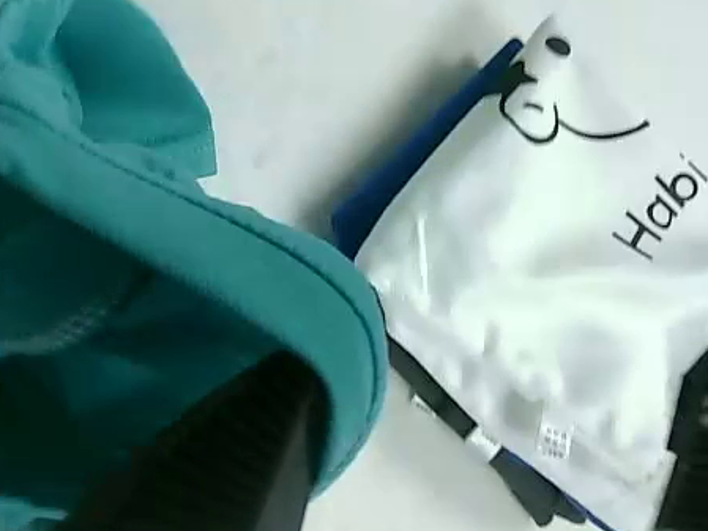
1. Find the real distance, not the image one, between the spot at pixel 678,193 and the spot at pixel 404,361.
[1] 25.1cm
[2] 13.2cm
[2]
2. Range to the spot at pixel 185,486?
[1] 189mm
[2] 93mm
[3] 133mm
[2]
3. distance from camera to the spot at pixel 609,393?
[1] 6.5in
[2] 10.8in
[2]
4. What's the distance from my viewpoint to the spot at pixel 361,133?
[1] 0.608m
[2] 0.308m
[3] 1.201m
[2]
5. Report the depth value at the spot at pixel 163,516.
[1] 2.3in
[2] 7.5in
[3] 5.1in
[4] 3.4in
[4]
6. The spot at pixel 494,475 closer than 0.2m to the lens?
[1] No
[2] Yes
[1]
